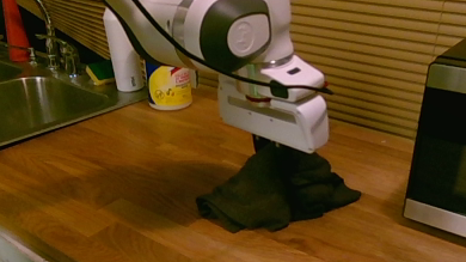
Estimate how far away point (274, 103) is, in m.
0.641
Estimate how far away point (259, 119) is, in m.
0.696
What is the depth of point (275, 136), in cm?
68.9
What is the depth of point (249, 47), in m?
0.552
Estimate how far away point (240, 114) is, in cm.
72.4
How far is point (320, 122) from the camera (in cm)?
63.7
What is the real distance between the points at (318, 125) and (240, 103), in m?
0.142
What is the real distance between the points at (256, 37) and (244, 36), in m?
0.019
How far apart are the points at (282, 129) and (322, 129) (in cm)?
5.9
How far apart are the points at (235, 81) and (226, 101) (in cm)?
8.0
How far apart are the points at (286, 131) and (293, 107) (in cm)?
5.2
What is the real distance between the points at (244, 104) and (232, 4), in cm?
20.2
